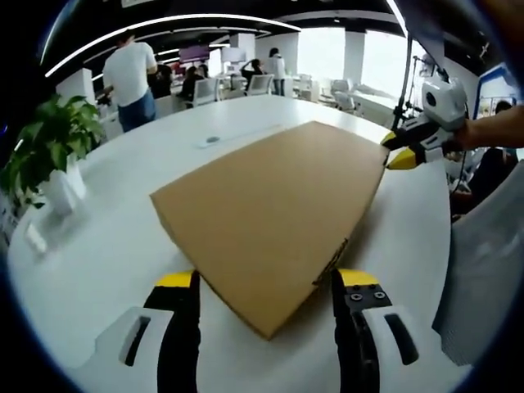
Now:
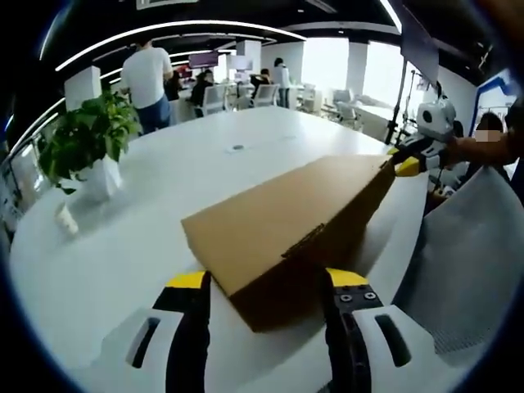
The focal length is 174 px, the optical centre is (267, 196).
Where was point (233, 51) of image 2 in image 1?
[227, 45]
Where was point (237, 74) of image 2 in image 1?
[231, 67]
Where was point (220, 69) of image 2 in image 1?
[215, 63]
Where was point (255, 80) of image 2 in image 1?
[246, 71]
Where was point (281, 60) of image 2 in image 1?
[276, 51]
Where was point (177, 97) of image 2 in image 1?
[169, 94]
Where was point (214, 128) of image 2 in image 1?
[193, 121]
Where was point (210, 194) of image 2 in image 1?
hidden
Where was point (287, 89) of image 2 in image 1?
[282, 80]
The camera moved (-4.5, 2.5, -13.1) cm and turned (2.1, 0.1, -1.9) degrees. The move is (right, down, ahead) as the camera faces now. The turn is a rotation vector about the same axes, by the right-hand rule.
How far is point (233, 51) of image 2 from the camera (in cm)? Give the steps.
Match in image 1: (227, 45)
Lens distortion: too large to triangulate
Depth ≈ 496.0 cm
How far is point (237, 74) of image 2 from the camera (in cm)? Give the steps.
Match in image 1: (231, 67)
Lens distortion: too large to triangulate
Depth ≈ 313.1 cm
